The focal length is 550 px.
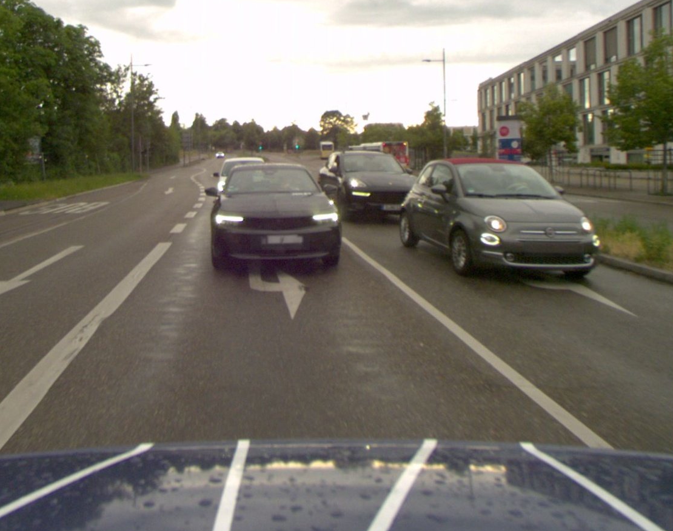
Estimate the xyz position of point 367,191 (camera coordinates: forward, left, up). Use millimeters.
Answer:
(12598, -597, 1710)

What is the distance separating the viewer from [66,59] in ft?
116

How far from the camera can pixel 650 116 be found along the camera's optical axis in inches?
952

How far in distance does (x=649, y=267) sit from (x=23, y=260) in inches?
380

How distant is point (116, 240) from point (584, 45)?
211ft

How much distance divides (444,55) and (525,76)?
41235mm

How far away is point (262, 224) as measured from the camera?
6.85m

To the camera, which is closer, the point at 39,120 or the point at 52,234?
the point at 52,234

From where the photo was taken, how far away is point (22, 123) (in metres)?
26.8

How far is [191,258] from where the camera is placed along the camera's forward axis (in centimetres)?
908

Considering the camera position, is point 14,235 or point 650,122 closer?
point 14,235

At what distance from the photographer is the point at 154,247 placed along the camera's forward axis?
33.5 feet

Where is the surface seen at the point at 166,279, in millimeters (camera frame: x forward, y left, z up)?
(7600, 2431, -192)

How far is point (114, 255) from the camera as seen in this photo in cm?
952

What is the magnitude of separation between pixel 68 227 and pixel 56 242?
3051 millimetres

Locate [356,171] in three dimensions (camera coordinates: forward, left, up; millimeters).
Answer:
(15798, -448, 2720)

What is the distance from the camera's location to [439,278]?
786 cm

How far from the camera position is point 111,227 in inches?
516

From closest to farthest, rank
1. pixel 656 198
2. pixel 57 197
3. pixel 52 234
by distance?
pixel 52 234 → pixel 57 197 → pixel 656 198

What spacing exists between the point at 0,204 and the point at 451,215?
17.0m

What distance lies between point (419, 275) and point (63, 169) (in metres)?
34.3

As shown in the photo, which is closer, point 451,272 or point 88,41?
point 451,272

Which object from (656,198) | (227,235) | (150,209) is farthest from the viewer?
(656,198)
